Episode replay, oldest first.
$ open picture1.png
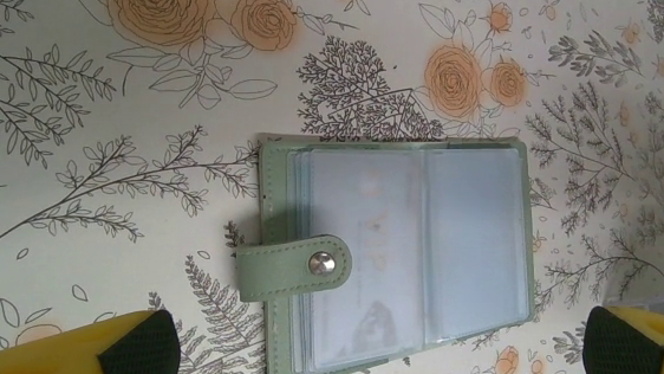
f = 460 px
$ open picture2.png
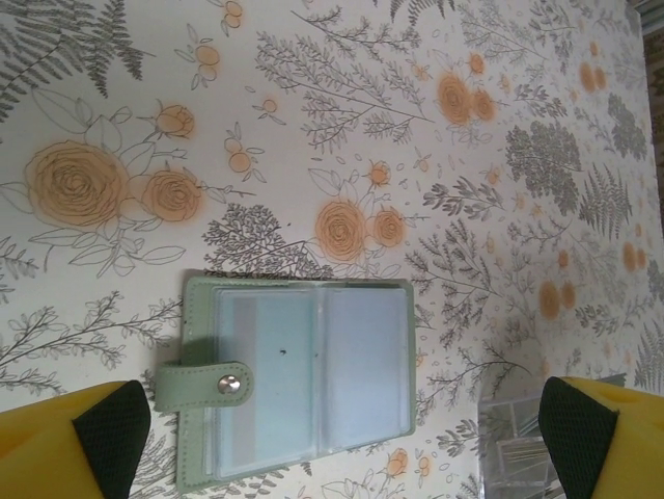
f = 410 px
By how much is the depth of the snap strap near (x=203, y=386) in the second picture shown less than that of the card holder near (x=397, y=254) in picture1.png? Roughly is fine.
3cm
